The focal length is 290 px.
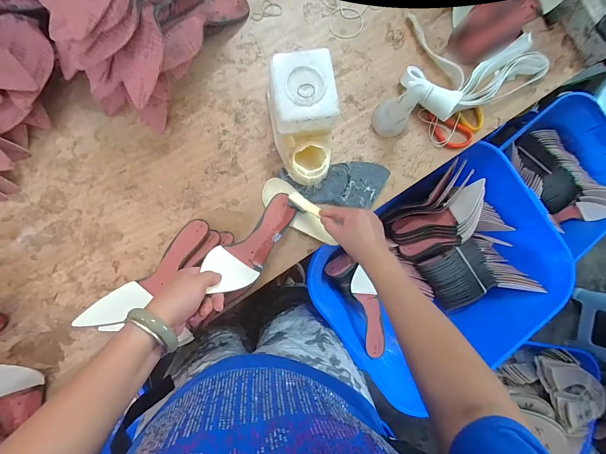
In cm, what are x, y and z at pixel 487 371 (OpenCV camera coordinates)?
(20.6, 16.2, 32.8)

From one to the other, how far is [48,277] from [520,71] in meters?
1.027

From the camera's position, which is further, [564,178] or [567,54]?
[564,178]

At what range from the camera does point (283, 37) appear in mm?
590

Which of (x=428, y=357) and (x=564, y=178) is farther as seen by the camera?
(x=564, y=178)

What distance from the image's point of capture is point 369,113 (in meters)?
0.607

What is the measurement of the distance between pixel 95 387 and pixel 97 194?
15.33 inches

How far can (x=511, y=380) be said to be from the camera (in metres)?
1.200

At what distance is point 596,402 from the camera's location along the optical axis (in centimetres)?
114.1

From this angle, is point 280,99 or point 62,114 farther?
point 62,114

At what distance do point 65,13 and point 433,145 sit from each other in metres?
0.640

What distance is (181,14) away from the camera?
0.478m

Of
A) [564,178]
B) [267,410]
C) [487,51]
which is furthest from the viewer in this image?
[564,178]

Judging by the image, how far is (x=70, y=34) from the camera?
1.318 ft

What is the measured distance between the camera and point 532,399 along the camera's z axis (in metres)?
1.154

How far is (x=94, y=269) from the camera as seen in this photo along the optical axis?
1.819 feet

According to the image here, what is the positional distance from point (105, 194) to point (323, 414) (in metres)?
0.545

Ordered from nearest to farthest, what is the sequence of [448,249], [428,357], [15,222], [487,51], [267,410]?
[267,410] < [428,357] < [15,222] < [487,51] < [448,249]

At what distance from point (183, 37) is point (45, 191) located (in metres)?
0.379

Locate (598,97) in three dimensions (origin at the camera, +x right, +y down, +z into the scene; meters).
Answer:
(1.153, -0.504, 1.145)

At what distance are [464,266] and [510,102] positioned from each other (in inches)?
16.49

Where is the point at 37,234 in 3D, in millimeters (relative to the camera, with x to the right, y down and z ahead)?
(-491, 15, 544)

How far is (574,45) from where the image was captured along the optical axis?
637 millimetres
